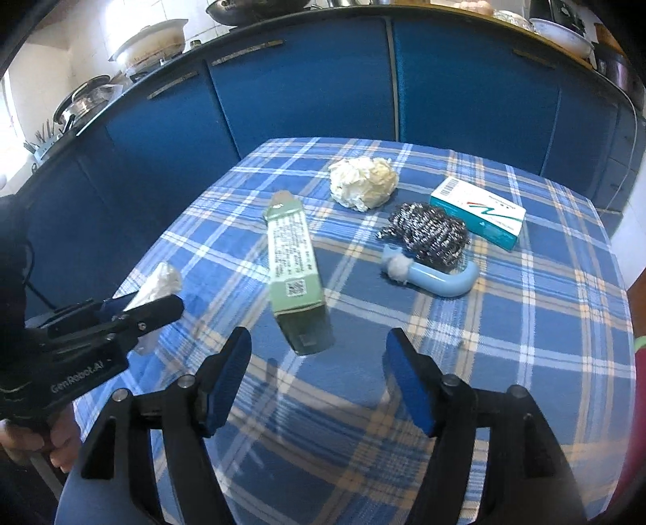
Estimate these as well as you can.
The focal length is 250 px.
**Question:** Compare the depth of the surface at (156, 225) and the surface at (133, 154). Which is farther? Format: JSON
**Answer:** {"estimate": "surface at (156, 225)"}

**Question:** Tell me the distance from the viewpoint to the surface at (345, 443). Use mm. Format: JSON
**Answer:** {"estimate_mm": 111}

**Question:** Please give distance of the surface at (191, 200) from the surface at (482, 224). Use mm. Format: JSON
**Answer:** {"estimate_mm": 705}

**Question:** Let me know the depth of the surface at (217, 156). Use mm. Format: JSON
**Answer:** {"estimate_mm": 528}

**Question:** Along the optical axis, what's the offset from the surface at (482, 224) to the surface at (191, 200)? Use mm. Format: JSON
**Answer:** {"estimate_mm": 459}

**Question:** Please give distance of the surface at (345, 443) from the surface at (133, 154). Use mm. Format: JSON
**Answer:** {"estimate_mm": 781}

